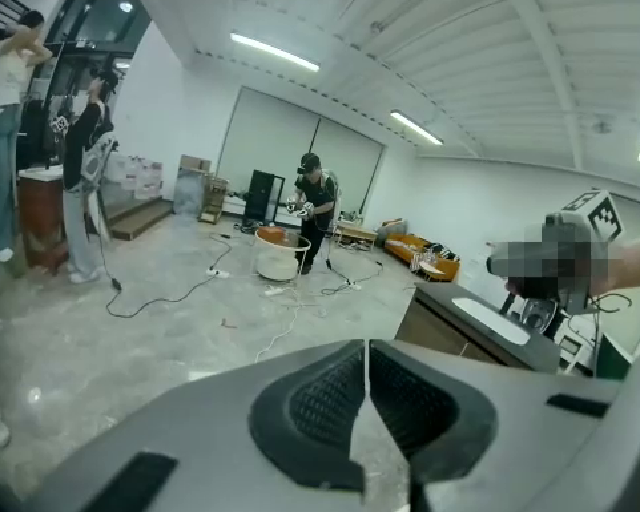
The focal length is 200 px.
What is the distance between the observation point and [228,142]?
375.4 centimetres

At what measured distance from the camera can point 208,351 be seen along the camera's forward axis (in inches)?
47.33

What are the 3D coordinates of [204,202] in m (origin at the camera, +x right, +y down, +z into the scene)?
(-2.136, -0.924, 3.488)

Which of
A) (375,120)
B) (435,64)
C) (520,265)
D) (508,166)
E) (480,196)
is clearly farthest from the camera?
(375,120)

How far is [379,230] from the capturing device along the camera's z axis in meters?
4.69

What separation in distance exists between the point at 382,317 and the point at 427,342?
1154mm

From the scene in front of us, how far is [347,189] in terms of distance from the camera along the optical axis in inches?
189.87

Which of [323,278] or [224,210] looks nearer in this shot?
[323,278]

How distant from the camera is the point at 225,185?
3.81m

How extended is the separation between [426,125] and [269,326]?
167.16 inches

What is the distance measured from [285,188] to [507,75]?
4.34m

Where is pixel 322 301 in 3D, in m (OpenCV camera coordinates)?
(0.021, 0.480, 2.128)

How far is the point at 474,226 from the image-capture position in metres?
3.21

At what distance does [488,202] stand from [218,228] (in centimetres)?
498.9

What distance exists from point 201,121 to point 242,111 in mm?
845

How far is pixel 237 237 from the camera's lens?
319.4 centimetres

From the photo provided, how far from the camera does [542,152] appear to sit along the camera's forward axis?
1757 mm

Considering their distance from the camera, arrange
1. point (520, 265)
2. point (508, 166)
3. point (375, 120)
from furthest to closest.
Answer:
point (375, 120) → point (508, 166) → point (520, 265)

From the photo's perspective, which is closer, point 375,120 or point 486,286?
point 486,286

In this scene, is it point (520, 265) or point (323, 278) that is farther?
point (323, 278)

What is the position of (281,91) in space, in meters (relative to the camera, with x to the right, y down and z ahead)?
(-0.941, -3.292, 3.396)

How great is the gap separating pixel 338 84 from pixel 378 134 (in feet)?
5.82

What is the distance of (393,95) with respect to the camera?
2.55 meters
